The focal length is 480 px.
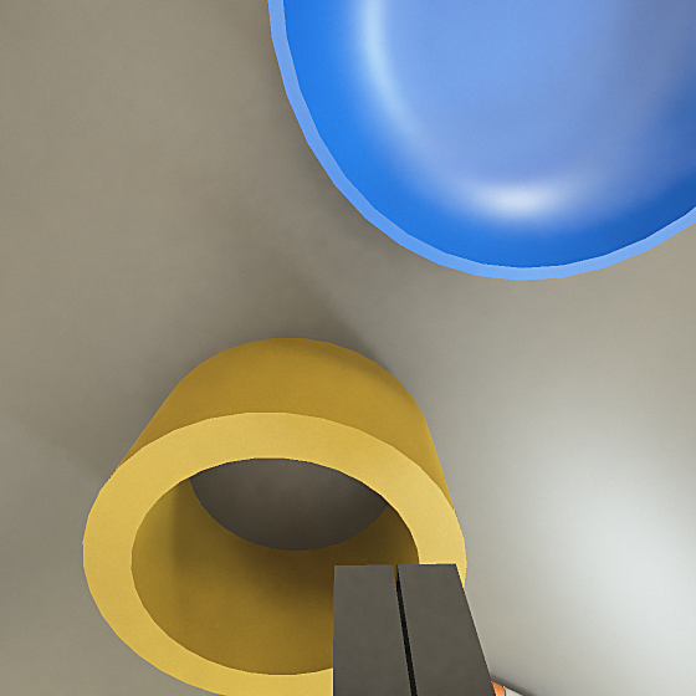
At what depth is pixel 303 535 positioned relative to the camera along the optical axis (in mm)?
183

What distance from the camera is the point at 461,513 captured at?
180 mm

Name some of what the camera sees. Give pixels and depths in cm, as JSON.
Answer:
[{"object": "bowl", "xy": [501, 123], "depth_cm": 12.7}]

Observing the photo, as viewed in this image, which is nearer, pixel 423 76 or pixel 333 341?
pixel 423 76

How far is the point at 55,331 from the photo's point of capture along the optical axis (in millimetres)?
152

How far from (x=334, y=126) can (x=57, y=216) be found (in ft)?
0.28

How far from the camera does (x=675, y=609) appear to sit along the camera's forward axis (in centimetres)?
20.1

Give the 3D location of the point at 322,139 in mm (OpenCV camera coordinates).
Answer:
(-6, -45, 104)

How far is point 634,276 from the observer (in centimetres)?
14.7

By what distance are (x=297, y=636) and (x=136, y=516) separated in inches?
2.77

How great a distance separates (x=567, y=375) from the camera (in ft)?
0.52

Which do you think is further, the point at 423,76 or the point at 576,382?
the point at 576,382

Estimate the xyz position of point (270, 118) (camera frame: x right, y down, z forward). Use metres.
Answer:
(-0.021, -0.062, 0.130)

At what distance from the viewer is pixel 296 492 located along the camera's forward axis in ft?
0.58

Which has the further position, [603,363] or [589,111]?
[603,363]

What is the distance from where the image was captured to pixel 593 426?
0.17m

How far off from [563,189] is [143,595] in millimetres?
158
